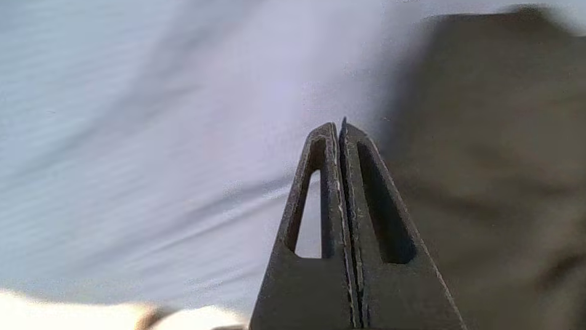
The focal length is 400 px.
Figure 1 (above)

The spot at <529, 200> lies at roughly 36.4 centimeters from the camera.
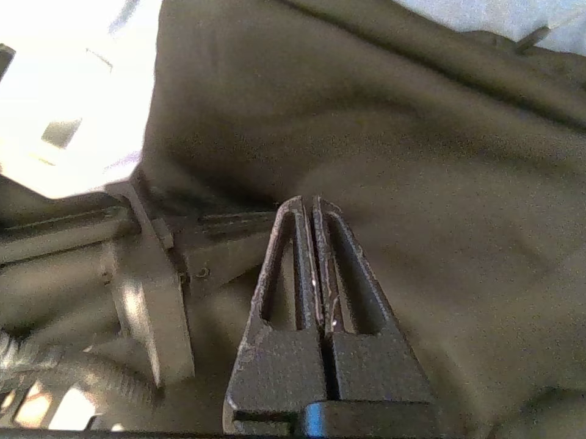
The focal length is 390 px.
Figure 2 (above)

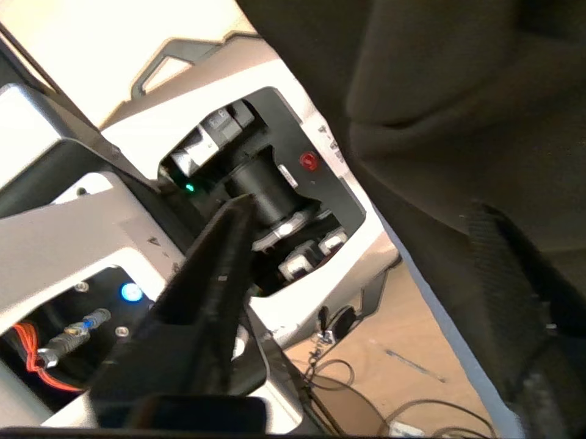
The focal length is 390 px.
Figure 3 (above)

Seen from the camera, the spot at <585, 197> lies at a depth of 14.9 centimeters.
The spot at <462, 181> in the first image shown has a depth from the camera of 35.5 centimeters.
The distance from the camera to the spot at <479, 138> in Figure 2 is 19.8 centimeters.
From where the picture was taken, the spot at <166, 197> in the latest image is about 39.3 centimeters away.
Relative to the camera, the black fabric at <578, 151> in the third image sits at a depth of 14.9 centimeters.
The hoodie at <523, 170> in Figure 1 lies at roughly 36.2 centimeters from the camera.
